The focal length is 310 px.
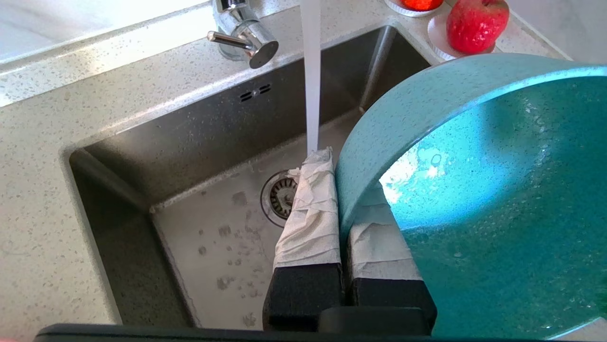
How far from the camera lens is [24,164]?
1.146 feet

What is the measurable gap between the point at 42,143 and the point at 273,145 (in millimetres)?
355

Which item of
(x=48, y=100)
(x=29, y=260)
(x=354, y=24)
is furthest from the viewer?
(x=354, y=24)

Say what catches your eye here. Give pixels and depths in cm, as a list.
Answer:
- white saucer (440, 38): 46.3 cm

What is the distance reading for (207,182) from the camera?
0.579 m

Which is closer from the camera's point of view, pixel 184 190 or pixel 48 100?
pixel 48 100

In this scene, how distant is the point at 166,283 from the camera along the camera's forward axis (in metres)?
0.460

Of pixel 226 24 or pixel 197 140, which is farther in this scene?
pixel 197 140

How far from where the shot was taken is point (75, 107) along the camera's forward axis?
15.27 inches

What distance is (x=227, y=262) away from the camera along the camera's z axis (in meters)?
0.525

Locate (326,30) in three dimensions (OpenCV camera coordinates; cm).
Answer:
(3.7, -22.1, 47.4)

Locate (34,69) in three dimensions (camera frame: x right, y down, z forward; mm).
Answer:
(-326, -126, 371)

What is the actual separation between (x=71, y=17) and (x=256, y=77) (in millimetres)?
224

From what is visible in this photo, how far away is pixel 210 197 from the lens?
574mm

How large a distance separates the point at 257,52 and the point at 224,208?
305 mm

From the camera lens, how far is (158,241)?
1.705 feet

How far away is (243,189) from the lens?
1.920ft

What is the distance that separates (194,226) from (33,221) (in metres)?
0.248
